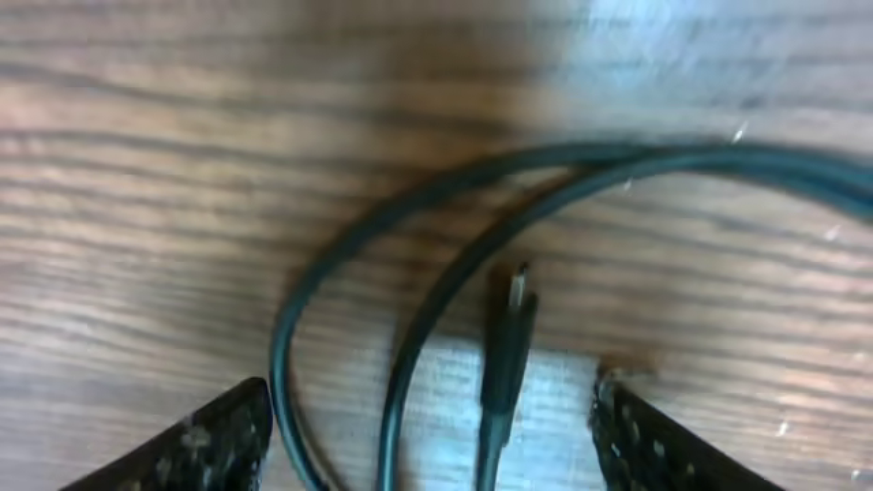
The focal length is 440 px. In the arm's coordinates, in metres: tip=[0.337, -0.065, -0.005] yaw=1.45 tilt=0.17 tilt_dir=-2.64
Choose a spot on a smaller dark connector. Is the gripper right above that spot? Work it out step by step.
Smaller dark connector: pixel (510, 326)
Spot straight below the gripper: (435, 392)
Error right in the picture: about 0.016 m
Error up in the picture: about 0.019 m
Picture right, in the arm's axes = (cos(yaw), sin(yaw)) = (cos(1.45), sin(1.45)) = (0.121, 0.993)
Picture up, in the arm's axes = (-sin(yaw), cos(yaw)) = (-0.993, 0.121)
Move = error right * picture right + error up * picture up = 0.016 * (0.121, 0.993) + 0.019 * (-0.993, 0.121) = (-0.017, 0.018) m
Target = tip + move = (0.337, -0.065) + (-0.017, 0.018) = (0.320, -0.047) m
Length of the move = sqrt((-0.017)^2 + 0.018^2) = 0.025 m
Lined up (within 0.02 m)? 0.025 >= 0.02, so no
